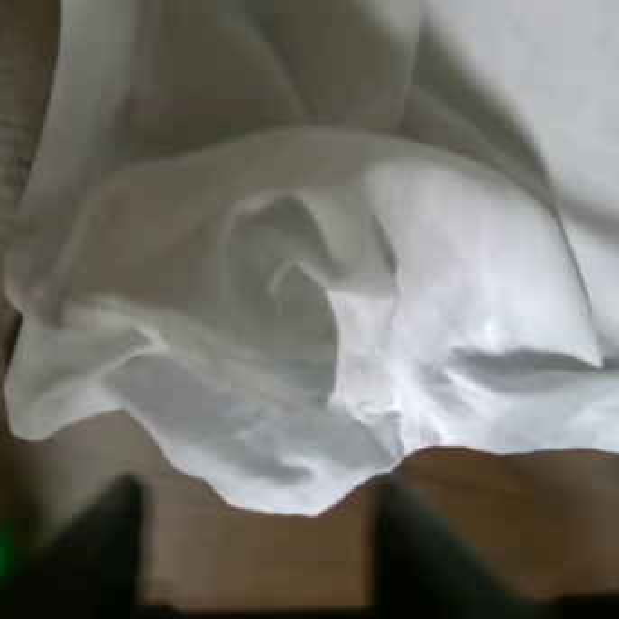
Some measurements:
L/R of the cloth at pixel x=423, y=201 w.r.t. gripper - right
forward gap from fingertips along the gripper's pointing direction to the cloth - 9.9 centimeters
up/down move to align with the cloth (tool frame) - up 2.0 centimeters
